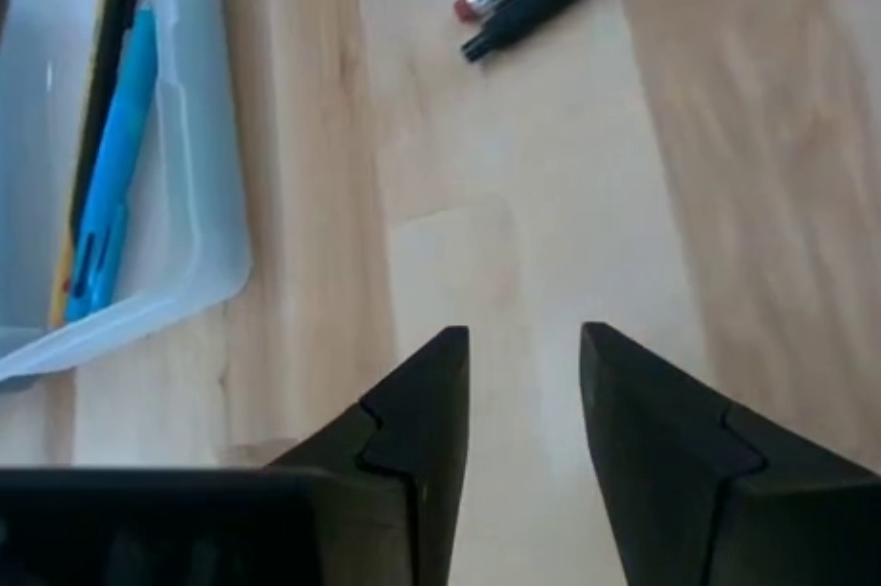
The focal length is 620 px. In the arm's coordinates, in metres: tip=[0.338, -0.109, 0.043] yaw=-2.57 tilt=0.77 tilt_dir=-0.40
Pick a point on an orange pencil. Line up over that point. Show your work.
Orange pencil: at (470, 10)
Going straight down, the gripper lands at: (614, 373)
Gap right in the picture ≈ -0.034 m
Gap up in the picture ≈ 0.108 m
Picture right, in the arm's axes = (cos(yaw), sin(yaw)) = (cos(-2.57), sin(-2.57)) = (-0.841, -0.541)
Picture up, in the arm's axes = (-sin(yaw), cos(yaw)) = (0.541, -0.841)
Move = gap right × picture right + gap up × picture up = -0.034 × (-0.841, -0.541) + 0.108 × (0.541, -0.841) = (0.087, -0.072) m
Goal = tip + move = (0.338, -0.109) + (0.087, -0.072) = (0.425, -0.181) m
Length of the move = √(0.087² + (-0.072)²) = 0.113 m
Already lined up (within 0.02 m)? 0.113 ≥ 0.02, so no
